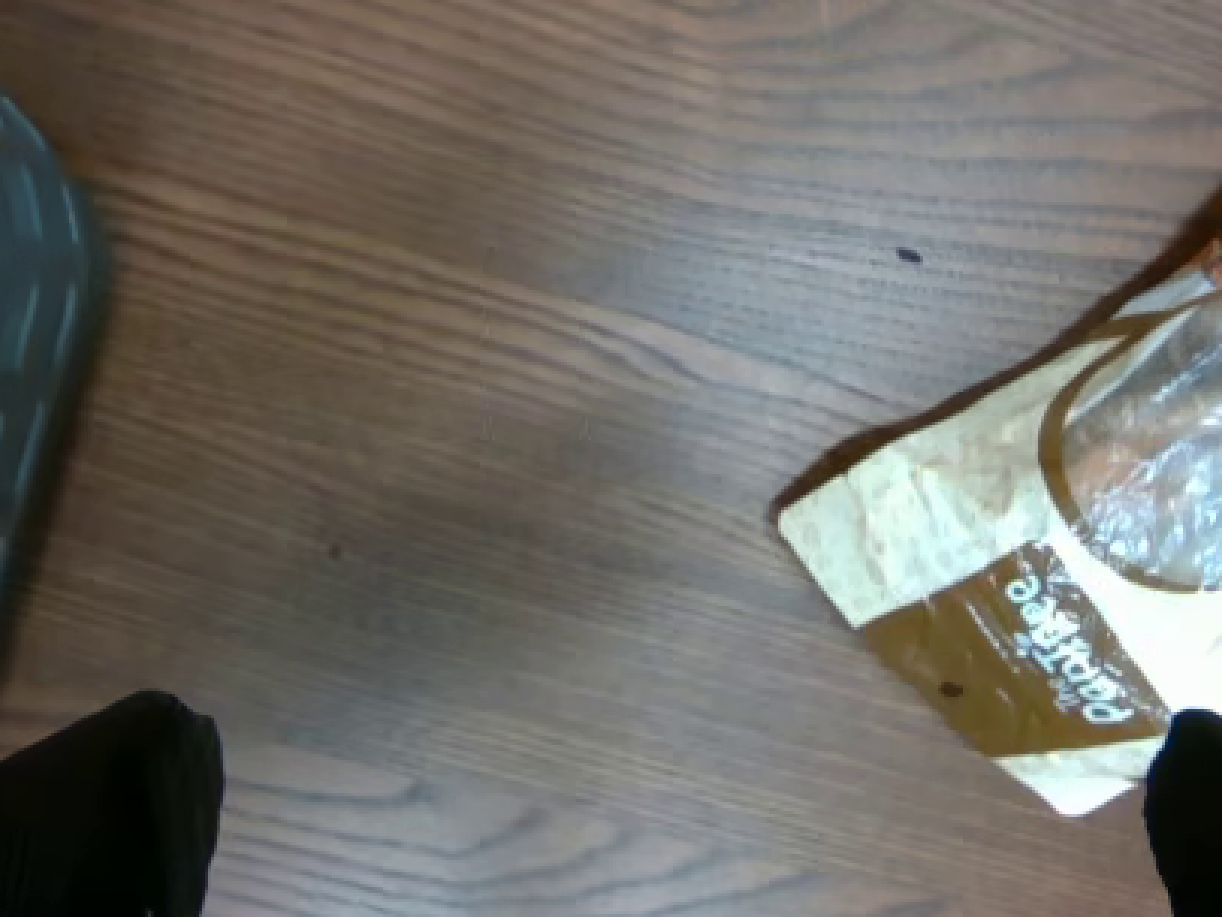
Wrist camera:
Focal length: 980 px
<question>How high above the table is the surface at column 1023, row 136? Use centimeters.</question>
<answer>0.0cm</answer>
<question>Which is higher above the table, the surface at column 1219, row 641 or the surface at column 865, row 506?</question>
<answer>the surface at column 1219, row 641</answer>
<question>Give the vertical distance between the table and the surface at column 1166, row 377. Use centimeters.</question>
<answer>3.7cm</answer>
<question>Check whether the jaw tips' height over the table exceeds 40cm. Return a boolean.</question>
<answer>false</answer>
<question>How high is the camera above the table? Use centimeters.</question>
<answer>31.1cm</answer>
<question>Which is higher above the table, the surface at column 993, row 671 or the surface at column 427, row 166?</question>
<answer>the surface at column 993, row 671</answer>
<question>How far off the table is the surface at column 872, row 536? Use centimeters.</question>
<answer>2.3cm</answer>
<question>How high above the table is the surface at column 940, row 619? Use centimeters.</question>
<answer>3.1cm</answer>
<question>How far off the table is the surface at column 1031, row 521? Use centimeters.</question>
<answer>4.2cm</answer>
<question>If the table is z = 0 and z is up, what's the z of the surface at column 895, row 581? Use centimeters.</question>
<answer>2.6cm</answer>
